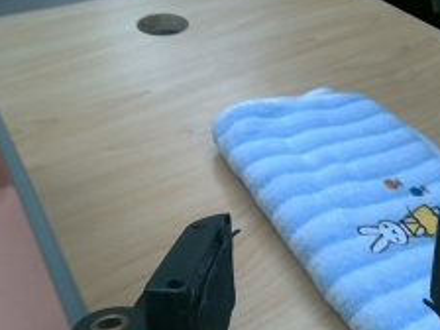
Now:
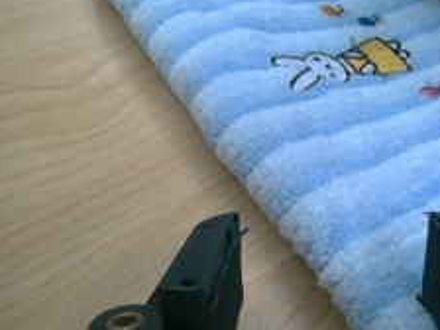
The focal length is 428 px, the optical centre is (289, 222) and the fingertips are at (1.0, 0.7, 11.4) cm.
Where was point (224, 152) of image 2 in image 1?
[333, 299]
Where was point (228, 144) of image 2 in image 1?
[336, 294]
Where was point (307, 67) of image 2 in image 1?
[380, 234]
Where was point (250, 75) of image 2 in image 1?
[346, 244]
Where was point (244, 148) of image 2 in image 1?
[348, 298]
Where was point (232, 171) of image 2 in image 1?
[338, 312]
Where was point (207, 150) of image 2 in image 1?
[319, 295]
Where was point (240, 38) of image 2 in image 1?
[337, 216]
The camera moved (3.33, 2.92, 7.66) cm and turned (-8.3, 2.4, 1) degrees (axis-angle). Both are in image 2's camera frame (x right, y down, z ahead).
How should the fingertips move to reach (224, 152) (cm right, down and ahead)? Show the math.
Same point in image 1: (333, 299)
Lens distortion: small
Without the rotation = (333, 299) rotated by (8.3, -2.4, -1) degrees = (315, 235)
Parallax in x = 315 − 224 = 91 px
Pixels from centre = 315 − 289 = 26 px
Depth = (focal length × move right − pixels from centre × move ahead) ÷ parallax = (428 × 3.33 − 26 × 7.66) ÷ 91 = (1425.24 − 199.16) ÷ 91 = 1226.08 ÷ 91 = 13.5 cm
Right of the camera = (x − centre x) × depth ÷ focal length = (224 − 289) × 13.5 ÷ 428 = -2.1 cm
Down from the camera = (y − centre y) × depth ÷ focal length = (152 − 222) × 13.5 ÷ 428 = -2.2 cm
From the fingertips = (right, down, depth) − fingertips = (-2.1, -2.2, 13.5) − (1.0, 0.7, 11.4) = (-3.1, -2.9, 2.1) cm
Between the fingers? no
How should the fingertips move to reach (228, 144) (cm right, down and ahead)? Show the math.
Same point in image 1: (336, 294)
Lens distortion: small
Without the rotation = (336, 294) rotated by (8.3, -2.4, -1) degrees = (318, 231)
Parallax in x = 318 − 228 = 90 px
Pixels from centre = 318 − 289 = 29 px
Depth = (focal length × move right − pixels from centre × move ahead) ÷ parallax = (428 × 3.33 − 29 × 7.66) ÷ 90 = (1425.24 − 222.14) ÷ 90 = 1203.1 ÷ 90 = 13.4 cm
Right of the camera = (x − centre x) × depth ÷ focal length = (228 − 289) × 13.4 ÷ 428 = -1.9 cm
Down from the camera = (y − centre y) × depth ÷ focal length = (144 − 222) × 13.4 ÷ 428 = -2.4 cm
From the fingertips = (right, down, depth) − fingertips = (-1.9, -2.4, 13.4) − (1.0, 0.7, 11.4) = (-2.9, -3.1, 2.0) cm
Between the fingers? no
